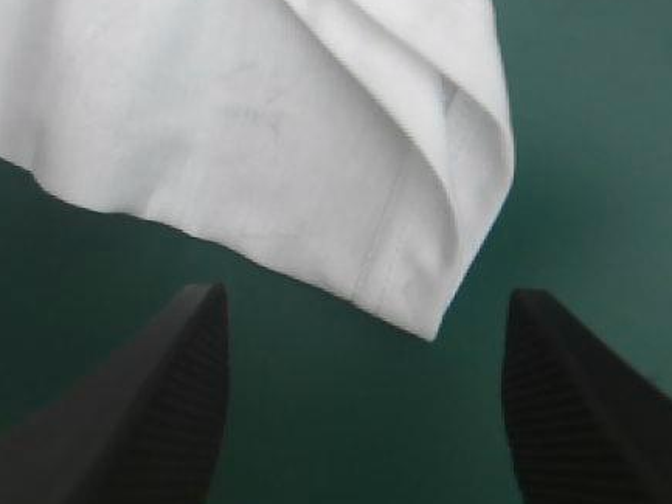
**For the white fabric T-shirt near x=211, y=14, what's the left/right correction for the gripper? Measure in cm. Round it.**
3 left

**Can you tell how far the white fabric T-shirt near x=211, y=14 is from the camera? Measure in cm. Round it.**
17

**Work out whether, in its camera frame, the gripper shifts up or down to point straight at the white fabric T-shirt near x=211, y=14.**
up

